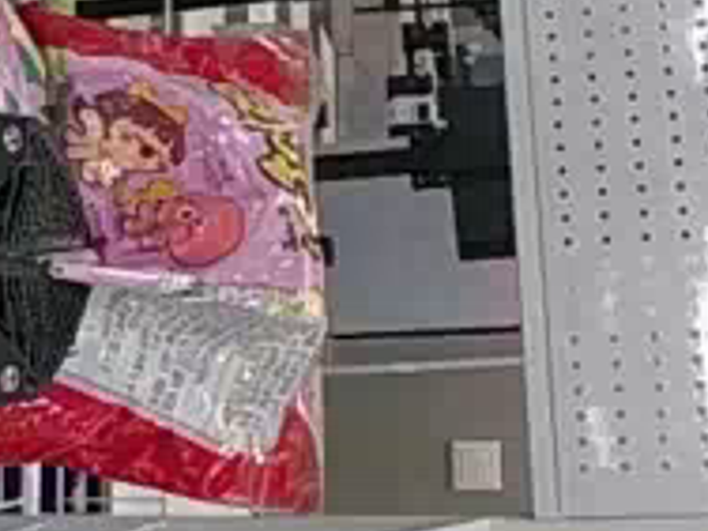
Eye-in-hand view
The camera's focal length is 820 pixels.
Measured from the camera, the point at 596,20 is 0.55 m away.
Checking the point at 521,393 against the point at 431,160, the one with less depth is the point at 431,160.
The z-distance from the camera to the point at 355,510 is 2.15 m.
